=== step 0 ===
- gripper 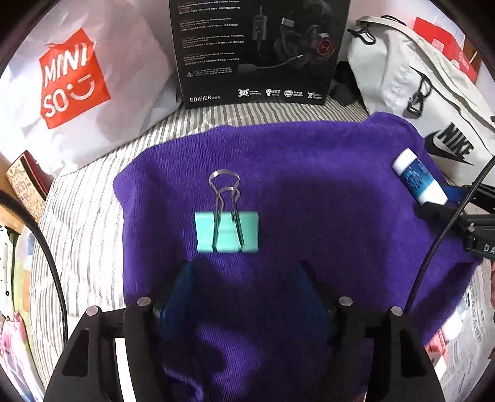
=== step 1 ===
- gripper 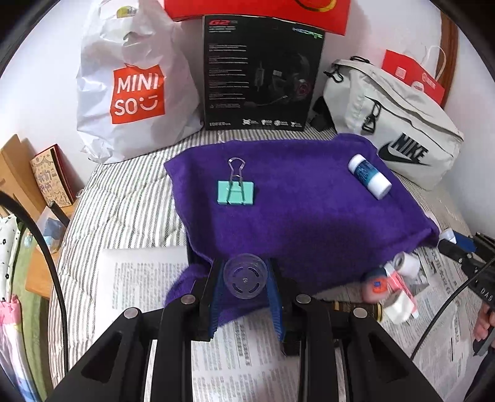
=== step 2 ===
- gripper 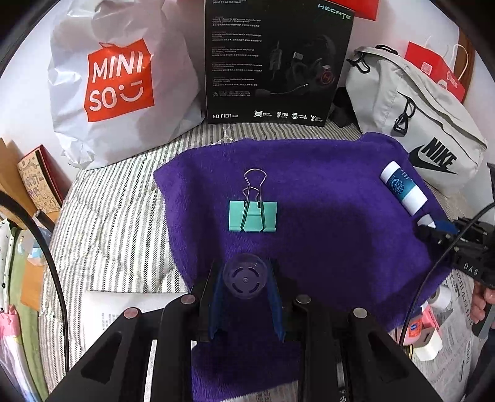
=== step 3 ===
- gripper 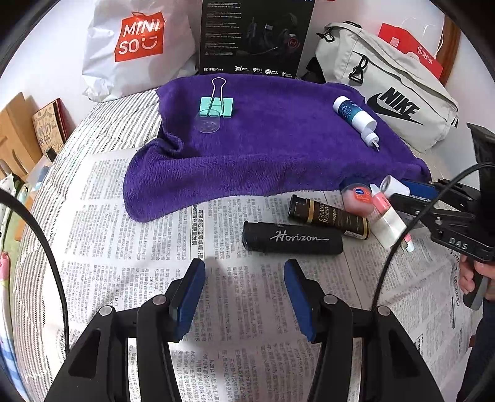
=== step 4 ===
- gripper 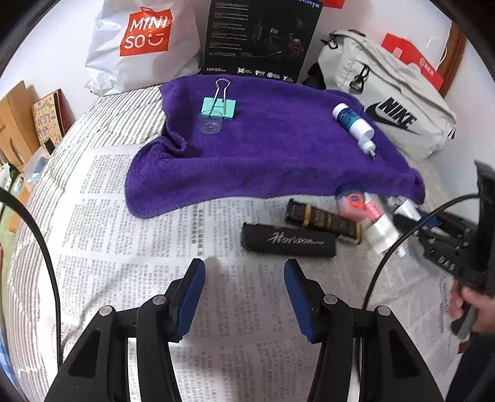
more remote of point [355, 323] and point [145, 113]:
point [145, 113]
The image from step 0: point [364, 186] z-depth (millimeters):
159
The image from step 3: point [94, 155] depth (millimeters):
170
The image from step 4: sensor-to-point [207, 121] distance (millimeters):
212
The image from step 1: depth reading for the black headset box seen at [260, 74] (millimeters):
265
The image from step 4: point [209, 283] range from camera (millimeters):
123
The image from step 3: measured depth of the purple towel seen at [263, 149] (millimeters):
190
